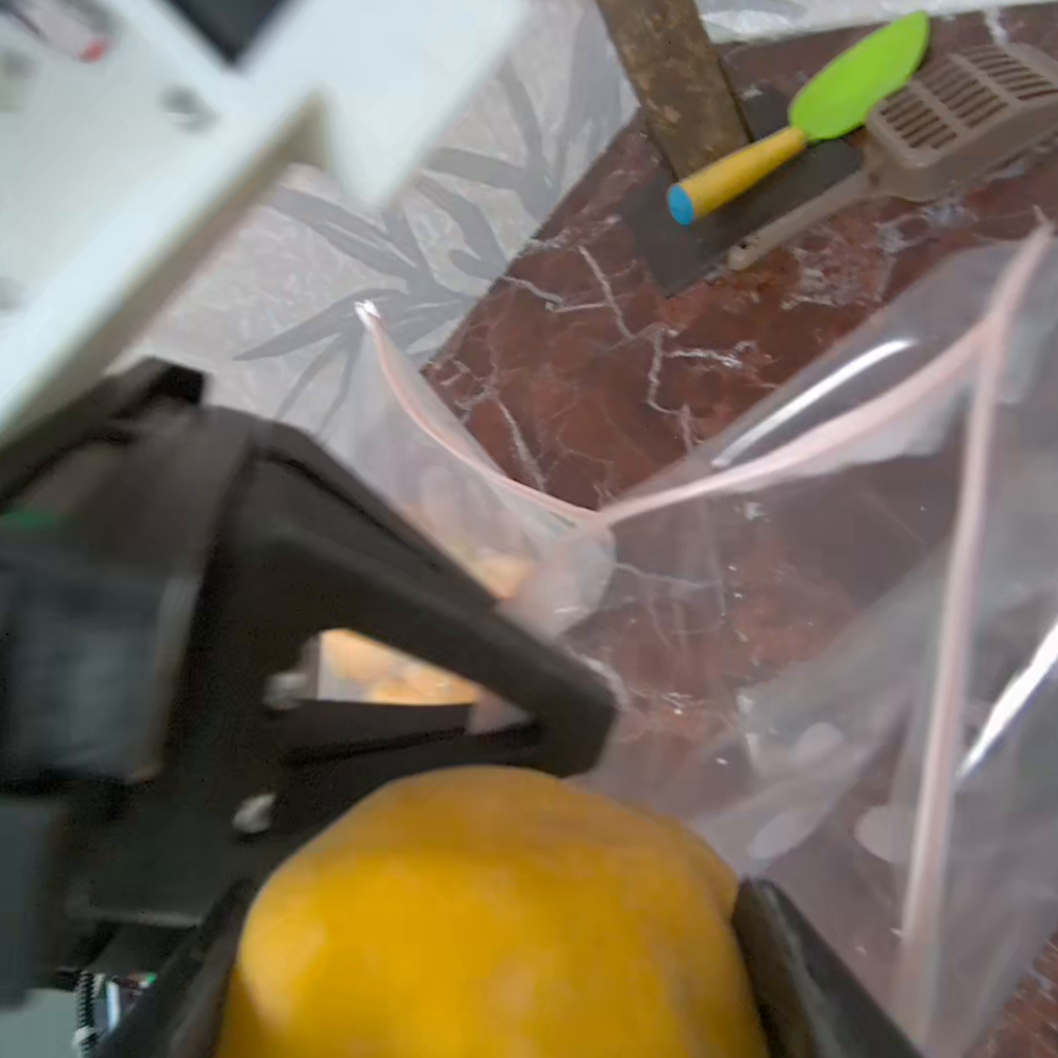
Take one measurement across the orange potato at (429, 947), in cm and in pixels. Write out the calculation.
Actual size ~ 5.6 cm
Edges: (238, 947), (738, 947)
Apparent size = 738 - 238 = 500 px
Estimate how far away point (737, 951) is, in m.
0.084
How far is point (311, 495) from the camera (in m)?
0.108
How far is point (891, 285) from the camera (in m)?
0.388
